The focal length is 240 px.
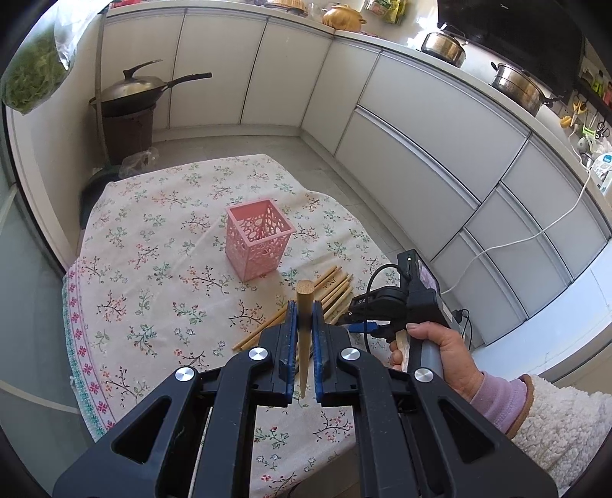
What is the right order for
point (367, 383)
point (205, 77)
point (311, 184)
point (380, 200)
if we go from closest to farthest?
point (367, 383) < point (205, 77) < point (380, 200) < point (311, 184)

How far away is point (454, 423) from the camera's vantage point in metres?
0.045

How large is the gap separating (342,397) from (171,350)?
287mm

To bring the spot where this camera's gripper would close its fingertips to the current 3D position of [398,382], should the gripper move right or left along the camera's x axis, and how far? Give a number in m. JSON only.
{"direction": "right", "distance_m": 0.032}

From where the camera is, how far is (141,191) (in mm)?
403

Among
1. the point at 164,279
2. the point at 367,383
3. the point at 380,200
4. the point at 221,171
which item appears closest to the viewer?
the point at 367,383

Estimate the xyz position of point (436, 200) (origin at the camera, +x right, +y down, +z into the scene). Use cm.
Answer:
(49.3, -18.9, 78.1)

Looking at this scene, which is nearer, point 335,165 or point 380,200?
point 380,200

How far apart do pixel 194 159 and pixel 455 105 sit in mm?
1140

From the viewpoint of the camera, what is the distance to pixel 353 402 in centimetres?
6.5

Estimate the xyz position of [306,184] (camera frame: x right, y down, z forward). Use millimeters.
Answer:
(2, -317, 1103)

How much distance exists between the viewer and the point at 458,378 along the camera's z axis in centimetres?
18.2

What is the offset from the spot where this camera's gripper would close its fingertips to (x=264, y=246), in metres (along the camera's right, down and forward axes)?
(-0.056, -0.039, 0.188)

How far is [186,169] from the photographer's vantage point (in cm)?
48.9

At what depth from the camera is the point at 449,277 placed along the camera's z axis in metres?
0.794

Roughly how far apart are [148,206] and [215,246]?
0.177 m

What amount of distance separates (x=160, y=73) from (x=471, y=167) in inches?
52.73

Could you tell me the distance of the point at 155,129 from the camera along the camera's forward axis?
3.003 feet

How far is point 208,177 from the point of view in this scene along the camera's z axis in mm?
493

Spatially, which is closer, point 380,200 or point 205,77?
point 205,77

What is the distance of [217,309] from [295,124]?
136.2 cm

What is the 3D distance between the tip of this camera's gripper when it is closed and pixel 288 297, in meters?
0.249

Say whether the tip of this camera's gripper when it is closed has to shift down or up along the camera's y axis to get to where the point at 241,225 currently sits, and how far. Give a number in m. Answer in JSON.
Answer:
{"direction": "up", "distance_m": 0.073}

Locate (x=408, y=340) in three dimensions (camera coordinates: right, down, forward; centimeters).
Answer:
(11.5, 10.1, 23.2)

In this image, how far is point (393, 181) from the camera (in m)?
0.931

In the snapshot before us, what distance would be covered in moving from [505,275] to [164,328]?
3.064ft

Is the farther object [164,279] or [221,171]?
[221,171]
